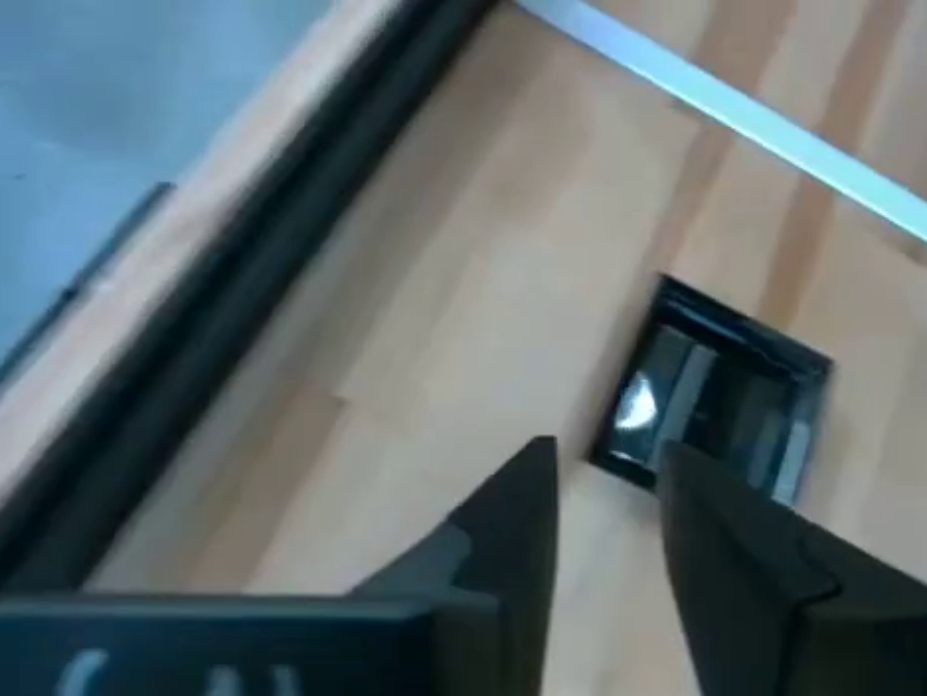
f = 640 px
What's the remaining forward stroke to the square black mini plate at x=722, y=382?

7.8 centimeters

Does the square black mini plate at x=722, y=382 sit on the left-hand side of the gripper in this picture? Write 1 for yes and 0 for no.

0

